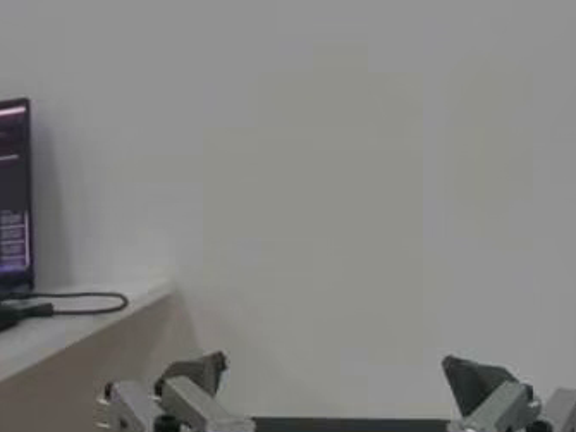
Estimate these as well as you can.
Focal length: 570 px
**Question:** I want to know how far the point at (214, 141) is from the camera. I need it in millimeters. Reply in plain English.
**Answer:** From the viewpoint of this photo, the point at (214, 141) is 722 mm away.

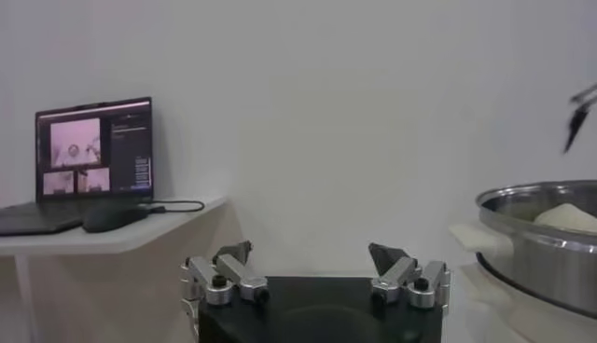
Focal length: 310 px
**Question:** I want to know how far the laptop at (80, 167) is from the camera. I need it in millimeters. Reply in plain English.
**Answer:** From the viewpoint of this photo, the laptop at (80, 167) is 778 mm away.

